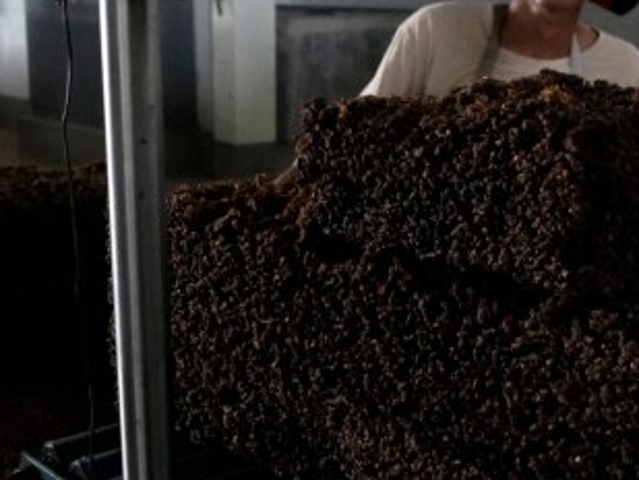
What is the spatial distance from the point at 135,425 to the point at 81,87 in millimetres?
5863

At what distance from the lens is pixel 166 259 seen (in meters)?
0.80

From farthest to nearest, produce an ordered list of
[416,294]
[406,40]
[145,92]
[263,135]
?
[263,135]
[406,40]
[416,294]
[145,92]

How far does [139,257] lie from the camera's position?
782 mm

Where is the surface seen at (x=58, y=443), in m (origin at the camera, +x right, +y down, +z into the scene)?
(-0.28, 0.22, 1.19)

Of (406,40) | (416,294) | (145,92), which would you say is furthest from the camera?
(406,40)

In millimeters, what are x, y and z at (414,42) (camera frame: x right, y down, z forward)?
(130, -271, 1543)

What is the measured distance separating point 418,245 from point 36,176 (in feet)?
3.10

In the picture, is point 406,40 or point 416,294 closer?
point 416,294

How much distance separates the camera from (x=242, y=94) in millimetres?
6021

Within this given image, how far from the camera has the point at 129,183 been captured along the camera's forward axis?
773 millimetres

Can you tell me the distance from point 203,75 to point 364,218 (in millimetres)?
5516

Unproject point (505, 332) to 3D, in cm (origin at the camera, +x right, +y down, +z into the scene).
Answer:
(14, 7, 86)

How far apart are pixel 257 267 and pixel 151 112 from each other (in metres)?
0.33

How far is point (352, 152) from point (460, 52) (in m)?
0.66

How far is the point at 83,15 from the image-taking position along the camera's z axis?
5.82 meters

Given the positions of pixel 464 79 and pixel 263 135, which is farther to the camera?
pixel 263 135

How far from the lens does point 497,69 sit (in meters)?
1.54

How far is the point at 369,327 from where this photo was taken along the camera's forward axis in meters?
0.97

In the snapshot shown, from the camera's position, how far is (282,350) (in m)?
1.07

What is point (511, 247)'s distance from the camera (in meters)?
0.83

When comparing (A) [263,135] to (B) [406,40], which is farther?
(A) [263,135]

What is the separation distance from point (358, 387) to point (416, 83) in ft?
2.15
